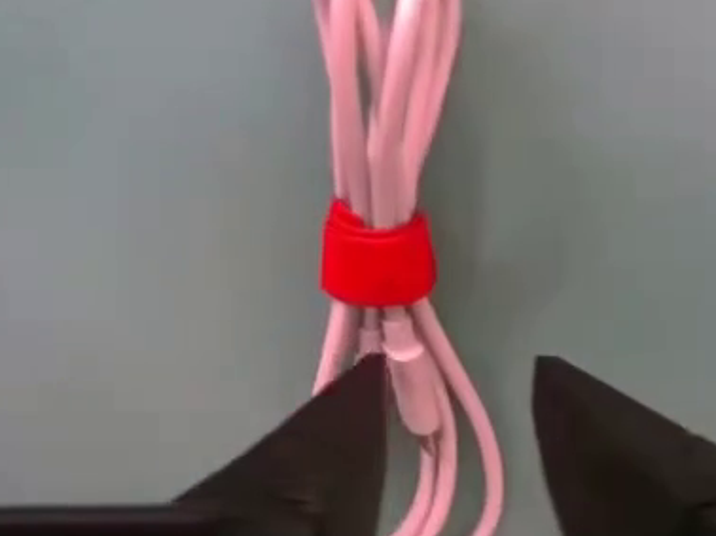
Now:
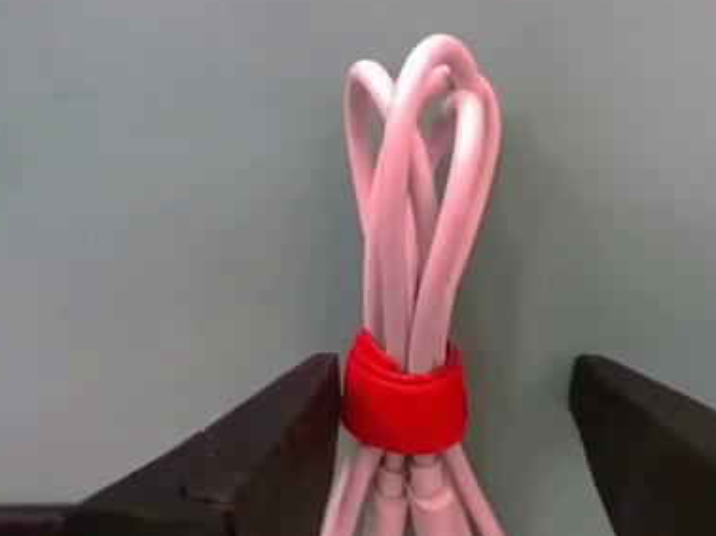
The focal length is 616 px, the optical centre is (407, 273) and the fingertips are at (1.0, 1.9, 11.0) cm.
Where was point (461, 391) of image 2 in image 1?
[428, 250]
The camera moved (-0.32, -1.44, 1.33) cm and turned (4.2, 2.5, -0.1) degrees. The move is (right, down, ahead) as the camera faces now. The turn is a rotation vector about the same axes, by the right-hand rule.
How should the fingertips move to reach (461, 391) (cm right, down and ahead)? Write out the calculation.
Match in image 1: (428, 250)
Lens distortion: small
With the camera's turn undone = (428, 250) rotated by (-4.2, -2.5, 0.1) degrees = (401, 295)
Parallax in y = 295 - 391 = -96 px
Pixels from centre = 295 - 273 = 22 px
Depth = (focal length * move down - pixels from centre * move ahead) / parallax = (616 * (-1.44) - 22 * 1.33) / (-96) = (-887.04 - 29.26) / (-96) = -916.3 / (-96) = 9.5 cm
Right of the camera = (x - centre x) * depth / focal length = (461 - 407) * 9.5 / 616 = 0.8 cm
Down from the camera = (y - centre y) * depth / focal length = (391 - 273) * 9.5 / 616 = 1.8 cm
From the fingertips = (right, down, depth) - fingertips = (0.8, 1.8, 9.5) - (1.0, 1.9, 11.0) = (-0.2, -0.1, -1.5) cm
Between the fingers? yes
